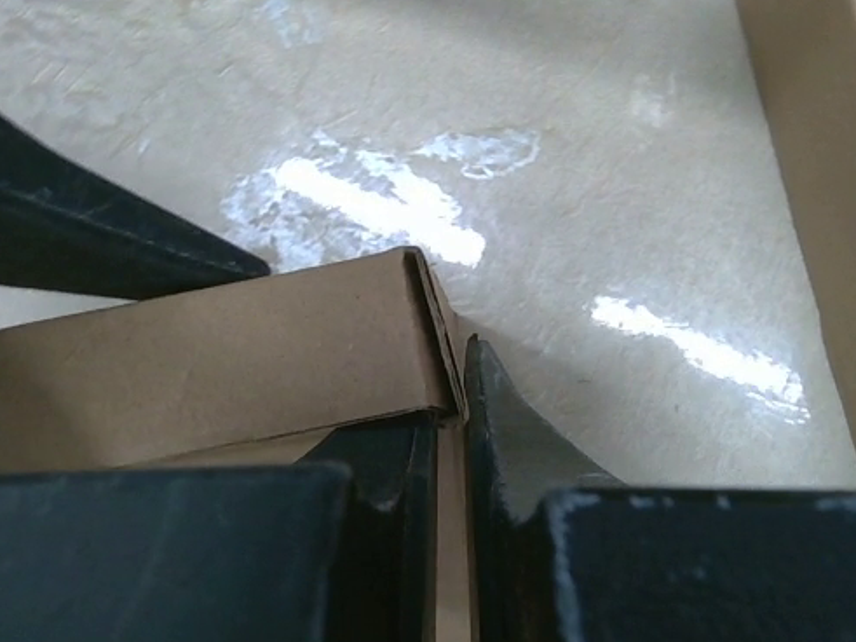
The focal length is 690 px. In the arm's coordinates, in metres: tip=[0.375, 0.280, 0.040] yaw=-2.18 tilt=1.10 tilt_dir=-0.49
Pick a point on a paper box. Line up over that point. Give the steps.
Paper box: at (166, 356)
Going straight down, the gripper lands at: (451, 353)
Gap right in the picture ≈ -0.026 m
Gap up in the picture ≈ -0.006 m
Picture right, in the arm's axes = (cos(yaw), sin(yaw)) = (cos(-2.18), sin(-2.18)) = (-0.572, -0.820)
Picture up, in the arm's axes = (-sin(yaw), cos(yaw)) = (0.820, -0.572)
Move = gap right × picture right + gap up × picture up = -0.026 × (-0.572, -0.820) + (-0.006) × (0.820, -0.572) = (0.010, 0.025) m
New position = tip + move = (0.375, 0.280) + (0.010, 0.025) = (0.385, 0.305) m
Distance to move = √(0.010² + 0.025²) = 0.027 m
Lined up before moving (within 0.02 m)? 0.027 ≥ 0.02, so no
